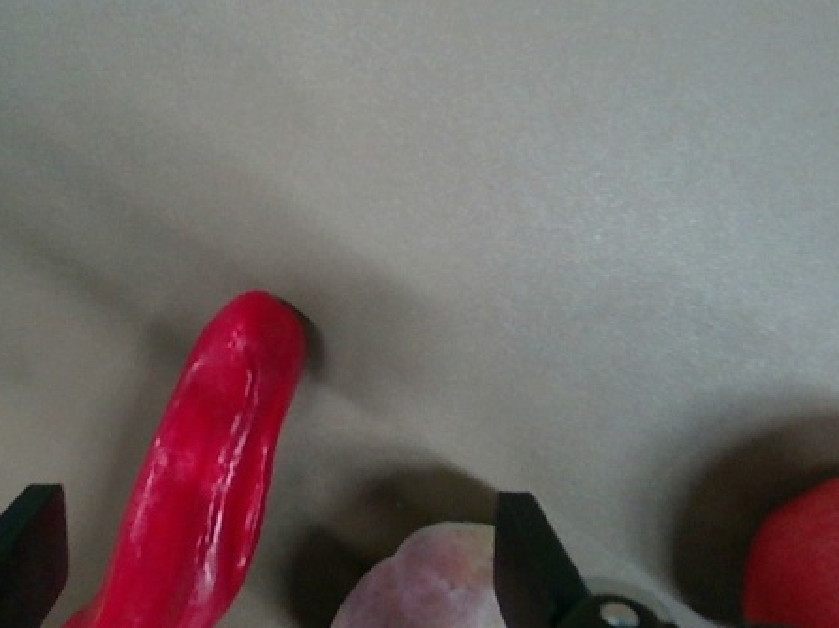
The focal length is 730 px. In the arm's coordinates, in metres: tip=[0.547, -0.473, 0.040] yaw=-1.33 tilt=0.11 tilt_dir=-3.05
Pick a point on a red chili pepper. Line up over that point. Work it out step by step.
Red chili pepper: at (200, 506)
Going straight down, the gripper lands at: (294, 443)
Offset right in the picture ≈ -0.020 m
Offset up in the picture ≈ 0.001 m
Picture right, in the arm's axes = (cos(yaw), sin(yaw)) = (cos(-1.33), sin(-1.33)) = (0.238, -0.971)
Picture up, in the arm's axes = (-sin(yaw), cos(yaw)) = (0.971, 0.238)
Move = offset right * picture right + offset up * picture up = -0.020 * (0.238, -0.971) + 0.001 * (0.971, 0.238) = (-0.004, 0.020) m
New position = tip + move = (0.547, -0.473) + (-0.004, 0.020) = (0.543, -0.453) m
Distance to move = sqrt((-0.004)^2 + 0.020^2) = 0.02040 m
Lined up to begin with (within 0.02 m)? 0.02040 >= 0.02, so no
